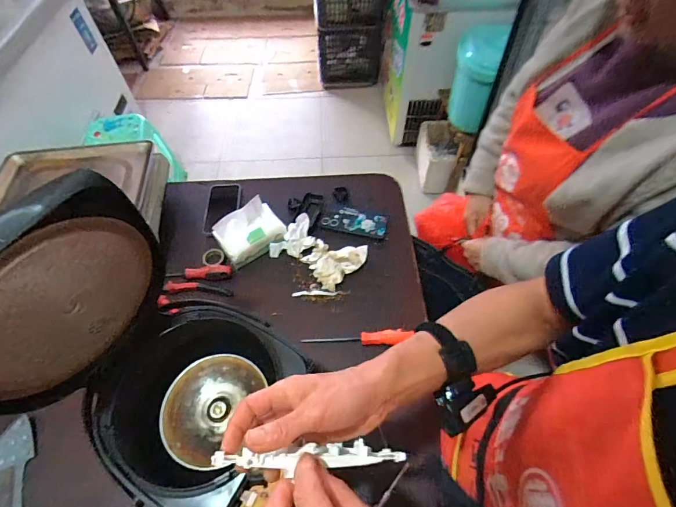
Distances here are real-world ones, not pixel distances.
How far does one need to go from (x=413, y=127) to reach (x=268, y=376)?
70.31 inches

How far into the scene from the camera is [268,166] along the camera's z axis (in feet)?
6.695

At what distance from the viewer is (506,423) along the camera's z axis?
1.397 feet

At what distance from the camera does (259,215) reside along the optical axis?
0.821 m

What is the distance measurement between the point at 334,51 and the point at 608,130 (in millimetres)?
2137

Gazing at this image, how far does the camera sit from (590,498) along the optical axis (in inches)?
10.20

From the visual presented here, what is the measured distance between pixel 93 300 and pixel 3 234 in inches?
5.86

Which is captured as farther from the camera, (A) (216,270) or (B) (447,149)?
(B) (447,149)

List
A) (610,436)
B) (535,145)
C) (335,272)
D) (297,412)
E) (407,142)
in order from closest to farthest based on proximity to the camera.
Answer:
(610,436) < (297,412) < (535,145) < (335,272) < (407,142)

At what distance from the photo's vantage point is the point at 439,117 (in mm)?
1998

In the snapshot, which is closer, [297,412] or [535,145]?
[297,412]

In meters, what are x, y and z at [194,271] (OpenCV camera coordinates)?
(-0.311, 0.038, 0.793)

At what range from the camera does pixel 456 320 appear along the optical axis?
40.5cm

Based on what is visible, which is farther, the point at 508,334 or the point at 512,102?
the point at 512,102

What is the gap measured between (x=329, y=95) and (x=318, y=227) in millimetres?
1884

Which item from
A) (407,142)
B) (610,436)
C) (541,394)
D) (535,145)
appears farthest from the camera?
(407,142)

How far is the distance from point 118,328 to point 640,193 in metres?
0.751

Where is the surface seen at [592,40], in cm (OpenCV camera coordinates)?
(41.2, -34.5, 59.2)

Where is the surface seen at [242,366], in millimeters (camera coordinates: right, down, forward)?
(-168, 199, 641)

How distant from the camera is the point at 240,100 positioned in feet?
7.680

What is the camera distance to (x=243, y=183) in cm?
96.6

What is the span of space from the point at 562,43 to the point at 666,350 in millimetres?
603

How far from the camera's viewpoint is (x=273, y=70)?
2470 millimetres
